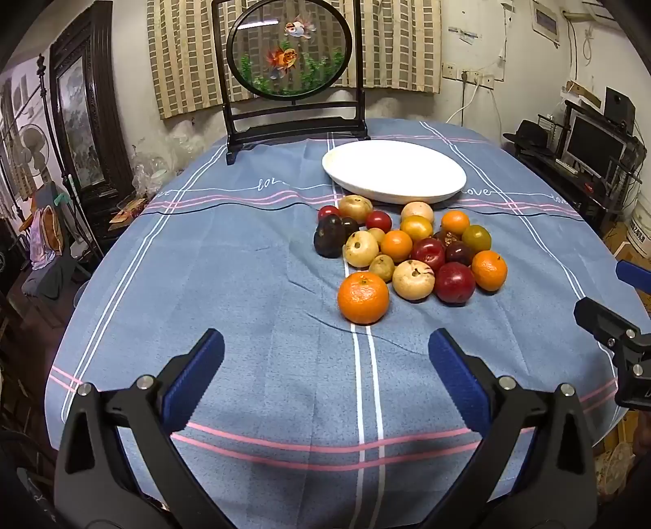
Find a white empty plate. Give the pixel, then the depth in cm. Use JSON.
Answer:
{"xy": [394, 171], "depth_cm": 43.9}

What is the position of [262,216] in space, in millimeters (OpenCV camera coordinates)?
(-90, -59, 347)

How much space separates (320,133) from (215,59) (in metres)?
0.850

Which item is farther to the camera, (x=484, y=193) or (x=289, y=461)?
(x=484, y=193)

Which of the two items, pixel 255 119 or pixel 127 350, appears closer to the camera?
pixel 127 350

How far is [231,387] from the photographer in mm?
172

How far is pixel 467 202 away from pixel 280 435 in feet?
1.334

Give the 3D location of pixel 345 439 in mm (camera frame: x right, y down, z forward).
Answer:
(13, 123, 137)

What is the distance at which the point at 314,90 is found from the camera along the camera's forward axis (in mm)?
520

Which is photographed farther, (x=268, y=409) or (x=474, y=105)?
(x=474, y=105)

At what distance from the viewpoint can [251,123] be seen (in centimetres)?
113.3

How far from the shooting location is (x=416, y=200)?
323mm

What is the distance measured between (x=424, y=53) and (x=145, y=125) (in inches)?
62.09

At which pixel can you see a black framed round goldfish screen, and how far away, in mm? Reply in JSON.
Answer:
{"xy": [290, 53], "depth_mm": 447}

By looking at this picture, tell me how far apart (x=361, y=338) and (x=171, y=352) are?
18.1cm

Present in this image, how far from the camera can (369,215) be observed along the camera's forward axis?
1.014ft

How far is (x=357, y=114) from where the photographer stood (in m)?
0.590

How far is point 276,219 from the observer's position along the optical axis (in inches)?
13.54

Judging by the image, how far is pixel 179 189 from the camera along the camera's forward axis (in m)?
0.434
